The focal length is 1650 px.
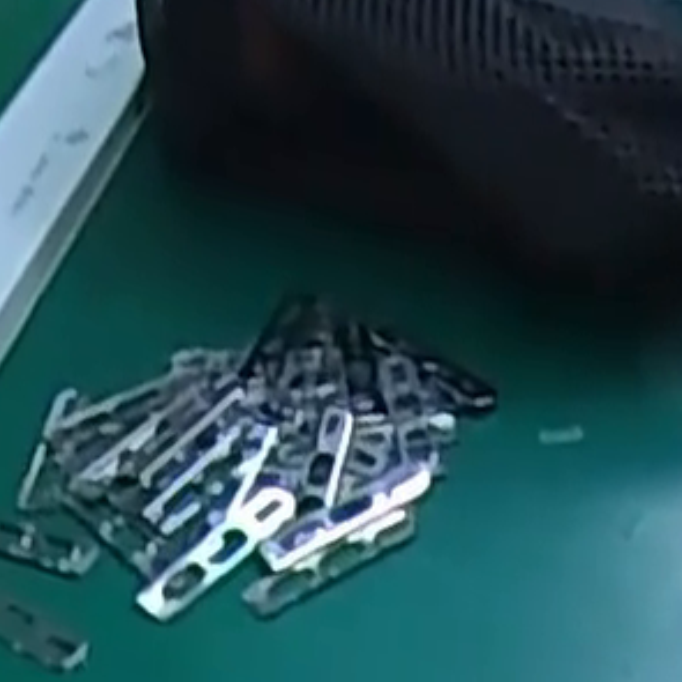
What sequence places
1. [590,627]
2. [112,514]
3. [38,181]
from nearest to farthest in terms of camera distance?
[590,627], [112,514], [38,181]

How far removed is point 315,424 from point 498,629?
79 mm

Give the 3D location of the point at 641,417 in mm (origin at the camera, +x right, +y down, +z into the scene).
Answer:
(76, 19, 413)

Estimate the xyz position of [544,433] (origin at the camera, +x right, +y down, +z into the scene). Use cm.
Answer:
(4.9, 2.3, 39.9)

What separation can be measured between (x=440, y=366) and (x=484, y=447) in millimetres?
30

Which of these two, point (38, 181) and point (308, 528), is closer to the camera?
point (308, 528)

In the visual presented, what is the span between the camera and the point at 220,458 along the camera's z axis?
1.313 ft

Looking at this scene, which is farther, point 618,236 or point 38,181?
point 38,181

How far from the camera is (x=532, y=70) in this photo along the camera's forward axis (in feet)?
1.300

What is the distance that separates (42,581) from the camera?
14.79 inches

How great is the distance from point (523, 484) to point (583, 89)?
0.313 feet

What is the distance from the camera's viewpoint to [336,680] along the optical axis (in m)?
0.345

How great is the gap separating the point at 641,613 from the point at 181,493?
4.44 inches

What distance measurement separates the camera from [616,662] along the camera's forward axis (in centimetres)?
34.0

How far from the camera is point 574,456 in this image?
1.288ft

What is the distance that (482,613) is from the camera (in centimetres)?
35.4

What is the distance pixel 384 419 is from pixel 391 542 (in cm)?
4.0

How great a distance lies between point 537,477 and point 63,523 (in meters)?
0.111

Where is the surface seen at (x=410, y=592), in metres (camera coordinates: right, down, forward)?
(0.015, 0.055, 0.362)

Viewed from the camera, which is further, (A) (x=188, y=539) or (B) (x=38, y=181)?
(B) (x=38, y=181)

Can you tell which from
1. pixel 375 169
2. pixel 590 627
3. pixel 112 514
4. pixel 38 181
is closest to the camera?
pixel 590 627

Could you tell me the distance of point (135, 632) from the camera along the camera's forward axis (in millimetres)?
362

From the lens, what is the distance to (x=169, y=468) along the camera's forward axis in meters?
0.398
